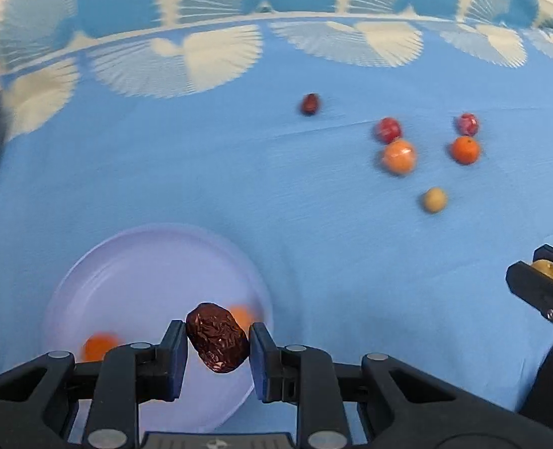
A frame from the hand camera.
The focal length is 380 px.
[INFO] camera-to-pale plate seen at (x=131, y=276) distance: 32 centimeters.
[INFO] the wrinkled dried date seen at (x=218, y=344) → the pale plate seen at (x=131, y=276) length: 22 centimeters.
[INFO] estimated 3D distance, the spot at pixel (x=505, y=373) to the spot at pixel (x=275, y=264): 26 centimeters.
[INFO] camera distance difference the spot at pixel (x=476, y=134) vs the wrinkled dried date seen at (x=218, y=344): 33 centimeters.
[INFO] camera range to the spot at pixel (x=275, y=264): 35 centimeters.
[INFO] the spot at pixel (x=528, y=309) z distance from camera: 33 centimeters.
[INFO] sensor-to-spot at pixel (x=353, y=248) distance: 36 centimeters.
